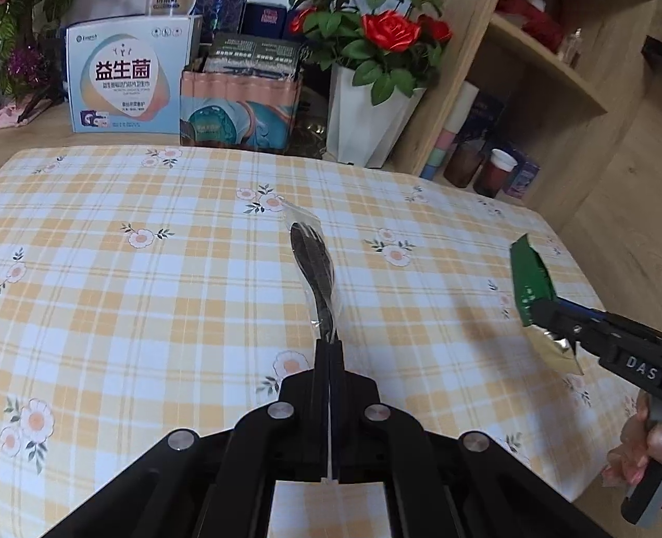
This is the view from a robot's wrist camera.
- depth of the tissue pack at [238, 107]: 0.45 m.
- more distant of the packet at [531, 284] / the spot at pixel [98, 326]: The spot at pixel [98, 326].
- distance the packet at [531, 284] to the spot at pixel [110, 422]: 0.33 m.
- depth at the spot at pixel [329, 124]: 0.57 m.
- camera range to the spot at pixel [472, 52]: 0.40 m.
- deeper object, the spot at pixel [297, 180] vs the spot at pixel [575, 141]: The spot at pixel [575, 141].
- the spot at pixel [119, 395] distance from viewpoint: 0.20 m.
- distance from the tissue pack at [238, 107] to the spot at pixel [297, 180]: 0.16 m.
